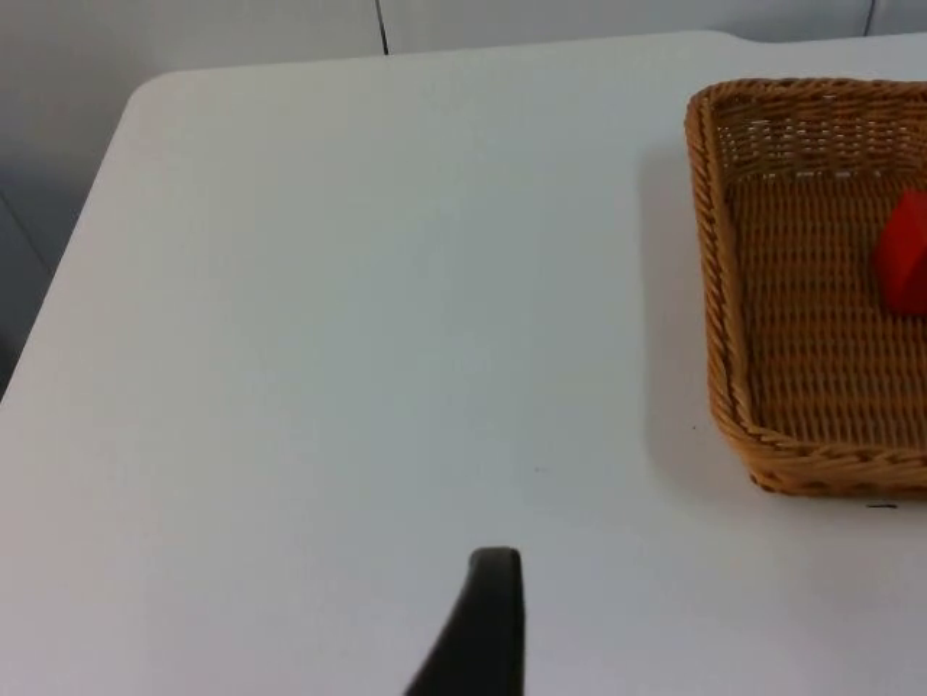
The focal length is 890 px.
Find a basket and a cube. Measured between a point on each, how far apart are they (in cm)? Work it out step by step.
Basket: pixel (717, 289), depth ≈ 45.3 cm
Cube: pixel (905, 257), depth ≈ 47.6 cm
Gap in the image plane ≈ 10.7 cm
Depth gap = 47.6 − 45.3 = 2.3 cm
Distance = √(gap in the image plane² + depth gap²) = √(10.7² + 2.3²) = 10.9 cm
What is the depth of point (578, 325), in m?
0.531
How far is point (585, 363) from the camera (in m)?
0.512
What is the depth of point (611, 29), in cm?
72.9
